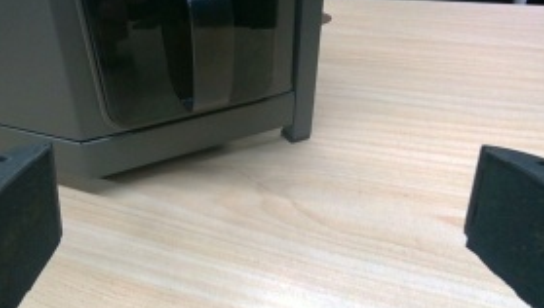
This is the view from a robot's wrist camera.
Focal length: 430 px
distance camera to pixel (143, 108) (centimeters) ... 25.2
estimated depth of pixel (262, 305) (centimeters) ... 22.2
pixel (332, 119) minus pixel (36, 61) depth (centimeters) ... 14.5
pixel (207, 131) z-depth (centimeters) ... 29.5
measured depth of pixel (10, 4) (centimeters) ... 20.7
pixel (332, 119) distance from pixel (10, 4) (centimeters) ... 25.3
pixel (117, 65) camera distance (centimeters) ... 23.1
